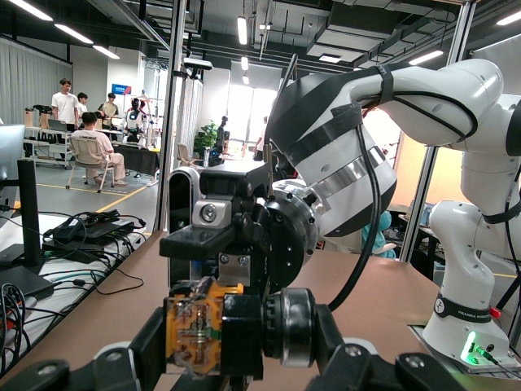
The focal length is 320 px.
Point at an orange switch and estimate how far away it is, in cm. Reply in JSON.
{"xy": [195, 326], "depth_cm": 13.0}
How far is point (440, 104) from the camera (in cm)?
42.5
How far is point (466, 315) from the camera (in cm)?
83.2
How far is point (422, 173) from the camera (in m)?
1.625
